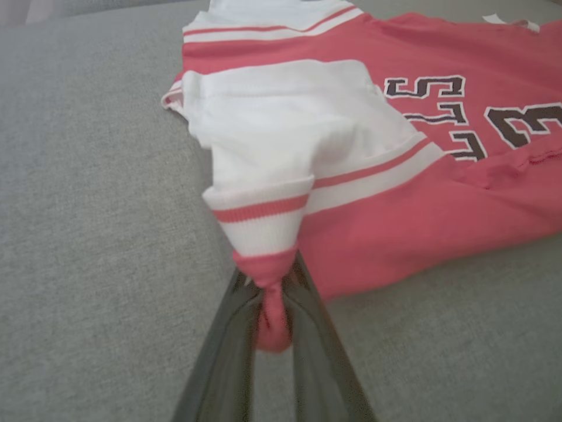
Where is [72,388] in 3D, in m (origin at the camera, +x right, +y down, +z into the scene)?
(-0.082, 0.070, 0.103)

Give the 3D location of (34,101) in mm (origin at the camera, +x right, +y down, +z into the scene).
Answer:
(-167, -75, 185)

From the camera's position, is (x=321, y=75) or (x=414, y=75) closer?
(x=321, y=75)

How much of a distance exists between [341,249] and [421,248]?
0.037 metres

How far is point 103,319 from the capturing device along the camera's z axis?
11.7 centimetres

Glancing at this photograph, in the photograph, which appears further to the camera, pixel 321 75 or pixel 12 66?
pixel 12 66

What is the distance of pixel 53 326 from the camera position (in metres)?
0.113

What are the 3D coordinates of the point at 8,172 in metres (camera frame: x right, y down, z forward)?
(-0.152, -0.022, 0.150)

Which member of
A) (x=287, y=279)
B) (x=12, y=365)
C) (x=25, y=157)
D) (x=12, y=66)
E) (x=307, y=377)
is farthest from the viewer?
(x=12, y=66)

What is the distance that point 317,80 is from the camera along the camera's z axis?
17.0 cm

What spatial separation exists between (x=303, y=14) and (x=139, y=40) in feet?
0.470

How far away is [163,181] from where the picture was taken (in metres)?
0.155

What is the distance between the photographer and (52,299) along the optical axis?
4.64 inches

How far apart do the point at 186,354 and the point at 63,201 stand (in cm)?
10.2

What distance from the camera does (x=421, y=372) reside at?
0.126 metres

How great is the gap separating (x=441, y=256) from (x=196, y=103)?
6.01 inches

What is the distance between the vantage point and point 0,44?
9.46 inches

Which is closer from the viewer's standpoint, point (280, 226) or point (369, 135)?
point (280, 226)

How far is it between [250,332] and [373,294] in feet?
0.282

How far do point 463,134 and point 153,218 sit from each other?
20.0 cm

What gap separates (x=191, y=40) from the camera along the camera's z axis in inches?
8.57

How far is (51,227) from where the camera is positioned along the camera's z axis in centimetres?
13.5

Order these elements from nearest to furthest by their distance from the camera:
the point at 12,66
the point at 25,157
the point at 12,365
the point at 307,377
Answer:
the point at 307,377, the point at 12,365, the point at 25,157, the point at 12,66
